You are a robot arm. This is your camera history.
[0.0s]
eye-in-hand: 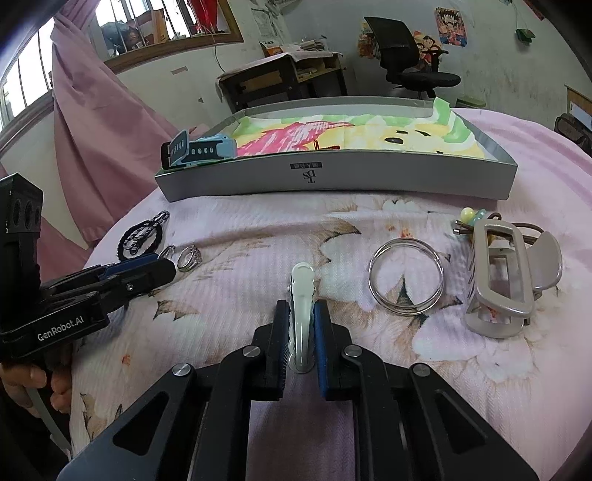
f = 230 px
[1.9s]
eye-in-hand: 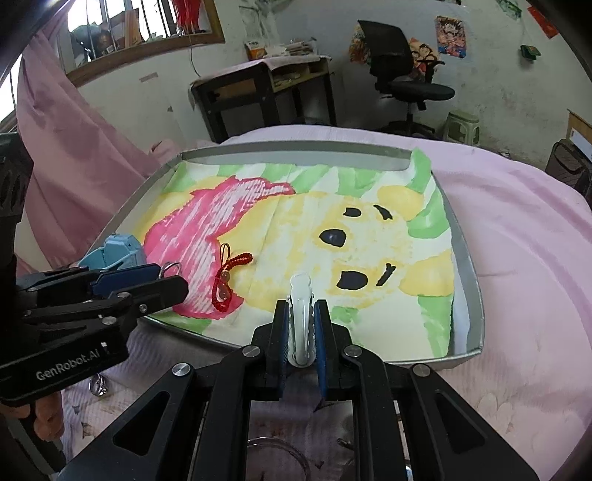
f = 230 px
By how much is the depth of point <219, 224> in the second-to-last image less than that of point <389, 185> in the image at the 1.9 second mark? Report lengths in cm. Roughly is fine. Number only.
8

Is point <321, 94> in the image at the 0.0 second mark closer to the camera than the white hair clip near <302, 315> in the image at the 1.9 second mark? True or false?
False

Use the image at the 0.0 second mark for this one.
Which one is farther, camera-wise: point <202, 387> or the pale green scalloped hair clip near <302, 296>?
pale green scalloped hair clip near <302, 296>

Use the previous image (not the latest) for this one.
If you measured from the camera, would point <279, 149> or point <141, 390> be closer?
point <141, 390>

